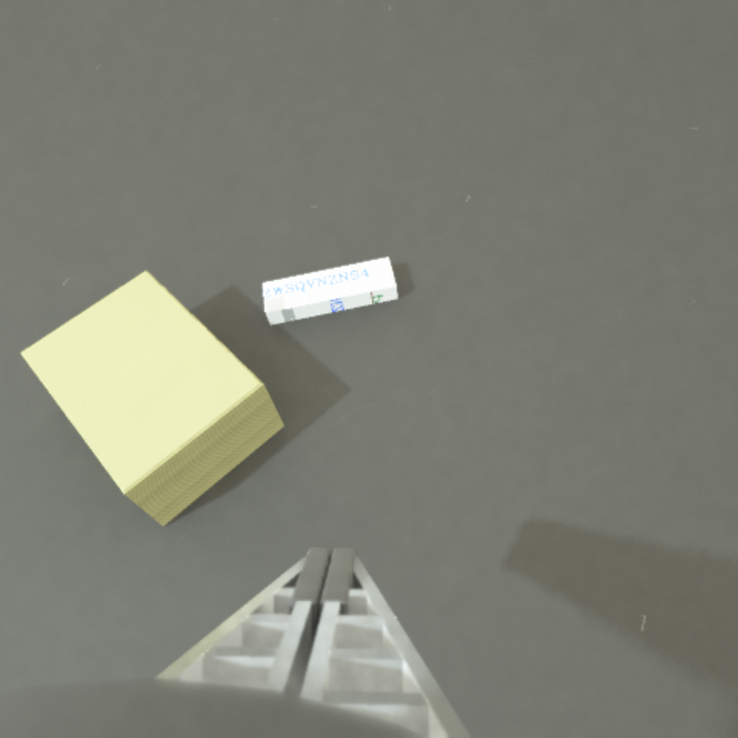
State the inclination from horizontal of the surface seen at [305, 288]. 0 degrees
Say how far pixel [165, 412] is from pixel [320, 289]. 4 inches
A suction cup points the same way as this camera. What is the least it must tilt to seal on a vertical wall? 56 degrees
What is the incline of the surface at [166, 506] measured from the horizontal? 90 degrees
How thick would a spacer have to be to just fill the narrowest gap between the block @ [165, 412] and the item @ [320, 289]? 1 inch
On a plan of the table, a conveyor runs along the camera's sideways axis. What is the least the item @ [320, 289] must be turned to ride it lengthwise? 10 degrees
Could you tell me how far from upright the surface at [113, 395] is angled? 90 degrees
